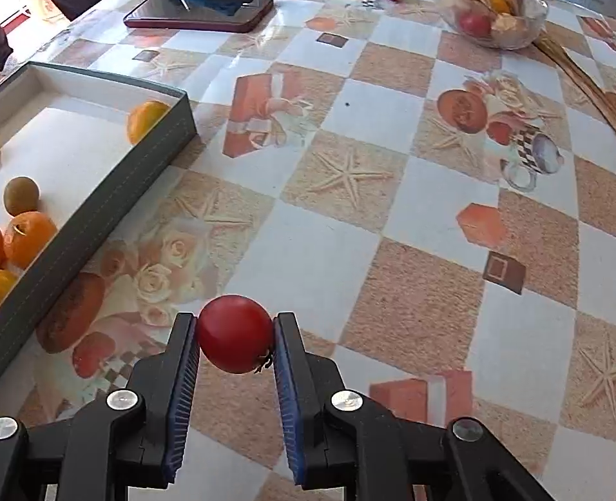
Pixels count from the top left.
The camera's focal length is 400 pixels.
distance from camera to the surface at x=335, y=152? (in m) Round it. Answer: About 0.25 metres.
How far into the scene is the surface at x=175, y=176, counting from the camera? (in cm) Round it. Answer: About 24 centimetres.
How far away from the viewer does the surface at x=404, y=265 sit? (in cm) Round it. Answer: About 21 centimetres.
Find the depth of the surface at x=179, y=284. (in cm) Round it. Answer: About 20 centimetres.
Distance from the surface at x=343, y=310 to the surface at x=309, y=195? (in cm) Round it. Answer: About 7 centimetres.
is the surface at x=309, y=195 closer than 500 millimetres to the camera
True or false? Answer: True.
